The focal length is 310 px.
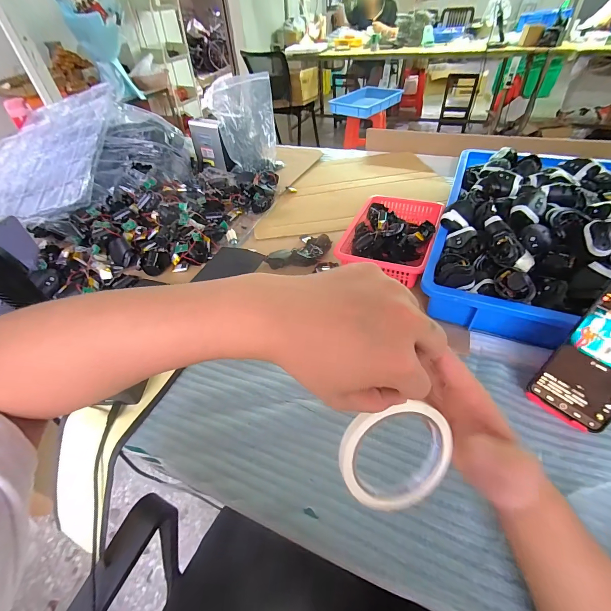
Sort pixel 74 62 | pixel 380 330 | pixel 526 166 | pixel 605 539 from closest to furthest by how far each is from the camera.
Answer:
pixel 380 330, pixel 605 539, pixel 526 166, pixel 74 62

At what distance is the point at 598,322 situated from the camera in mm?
338

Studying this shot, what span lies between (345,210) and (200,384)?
1.945ft

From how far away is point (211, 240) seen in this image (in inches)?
27.12

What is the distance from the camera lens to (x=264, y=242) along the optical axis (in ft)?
2.35

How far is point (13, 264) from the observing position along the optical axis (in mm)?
365

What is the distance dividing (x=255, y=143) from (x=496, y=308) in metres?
0.82

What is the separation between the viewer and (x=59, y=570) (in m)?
0.96

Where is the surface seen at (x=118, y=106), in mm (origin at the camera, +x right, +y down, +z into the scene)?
(-572, -610, 963)

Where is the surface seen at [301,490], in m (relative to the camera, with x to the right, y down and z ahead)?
(-0.004, 0.206, 0.352)

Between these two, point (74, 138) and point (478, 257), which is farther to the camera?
point (74, 138)

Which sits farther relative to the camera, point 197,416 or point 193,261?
point 193,261

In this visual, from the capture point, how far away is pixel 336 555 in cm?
31.2

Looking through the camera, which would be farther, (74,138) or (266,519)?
(74,138)

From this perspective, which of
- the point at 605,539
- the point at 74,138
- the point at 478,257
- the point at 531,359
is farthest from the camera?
the point at 74,138

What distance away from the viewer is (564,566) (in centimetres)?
21.8

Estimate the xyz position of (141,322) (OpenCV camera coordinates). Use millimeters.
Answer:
(-97, 10, 187)

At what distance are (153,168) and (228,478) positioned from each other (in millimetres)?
810

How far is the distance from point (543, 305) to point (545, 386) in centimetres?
11.8

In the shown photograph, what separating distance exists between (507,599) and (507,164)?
2.364 feet

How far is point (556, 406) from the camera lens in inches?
14.53

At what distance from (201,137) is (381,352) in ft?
3.44

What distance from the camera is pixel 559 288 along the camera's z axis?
42.5 cm
